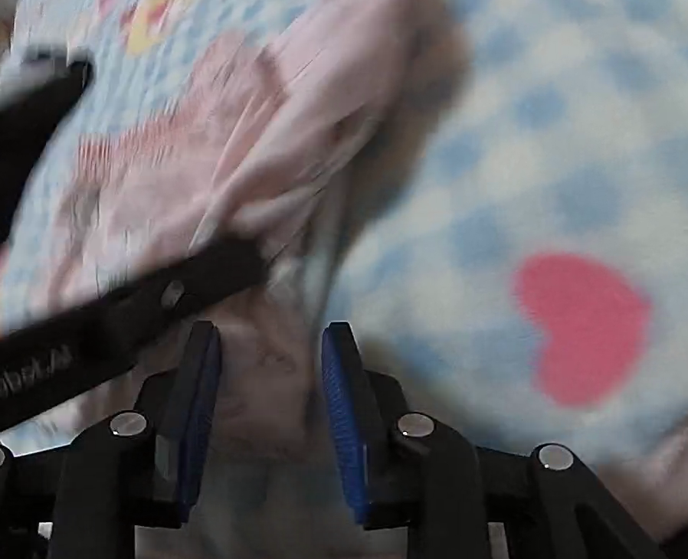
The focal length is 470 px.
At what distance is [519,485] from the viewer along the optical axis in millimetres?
75

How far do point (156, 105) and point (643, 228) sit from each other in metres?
0.286

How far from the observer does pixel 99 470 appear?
0.209 feet

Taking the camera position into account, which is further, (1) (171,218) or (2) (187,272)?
(1) (171,218)

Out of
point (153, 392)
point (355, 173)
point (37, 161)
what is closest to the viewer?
point (153, 392)

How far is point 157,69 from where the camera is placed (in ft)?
0.999

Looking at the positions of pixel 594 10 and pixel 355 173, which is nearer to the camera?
pixel 594 10

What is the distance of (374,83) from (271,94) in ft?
0.138

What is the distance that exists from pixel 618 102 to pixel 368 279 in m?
0.088

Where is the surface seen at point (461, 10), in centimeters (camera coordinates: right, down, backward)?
(4.5, -9.2, -14.3)

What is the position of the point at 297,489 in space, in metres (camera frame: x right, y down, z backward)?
(-0.012, 0.065, -0.134)

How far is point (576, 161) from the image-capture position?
0.352 feet

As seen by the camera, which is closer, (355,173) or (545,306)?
(545,306)

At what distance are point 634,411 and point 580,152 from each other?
0.064 m

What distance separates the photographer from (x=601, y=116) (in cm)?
10.5

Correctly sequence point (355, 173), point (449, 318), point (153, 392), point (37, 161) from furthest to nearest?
point (37, 161), point (355, 173), point (449, 318), point (153, 392)

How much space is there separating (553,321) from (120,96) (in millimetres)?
354

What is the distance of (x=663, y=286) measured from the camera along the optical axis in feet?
0.297

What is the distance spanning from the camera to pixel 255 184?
142 millimetres

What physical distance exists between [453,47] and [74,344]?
0.475 ft

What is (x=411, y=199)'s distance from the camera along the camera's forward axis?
0.457 feet

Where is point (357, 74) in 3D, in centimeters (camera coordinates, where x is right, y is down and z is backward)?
(0.6, -6.3, -13.7)

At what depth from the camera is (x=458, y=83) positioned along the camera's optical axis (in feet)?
0.452
